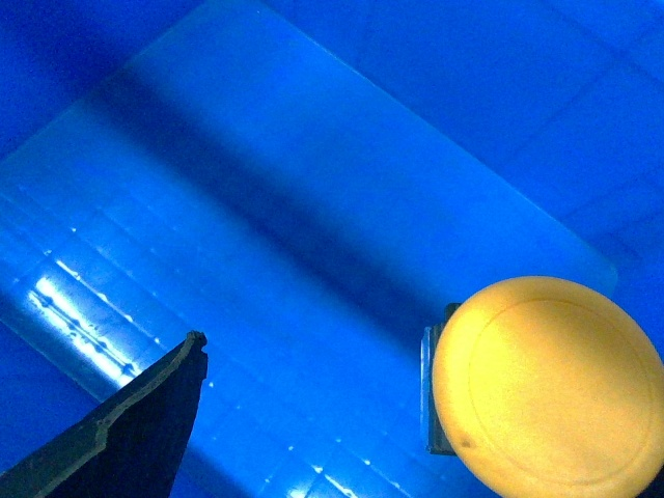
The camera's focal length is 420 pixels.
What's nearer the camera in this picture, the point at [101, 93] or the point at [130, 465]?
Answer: The point at [130, 465]
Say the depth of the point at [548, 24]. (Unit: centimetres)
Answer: 21.6 cm
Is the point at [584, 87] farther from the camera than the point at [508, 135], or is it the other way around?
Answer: The point at [508, 135]
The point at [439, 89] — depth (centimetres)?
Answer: 29.5 cm
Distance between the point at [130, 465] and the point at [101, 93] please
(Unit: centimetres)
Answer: 30.1 cm
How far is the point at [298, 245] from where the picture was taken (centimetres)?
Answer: 29.1 cm
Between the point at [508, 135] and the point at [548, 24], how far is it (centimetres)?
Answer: 8.1 cm
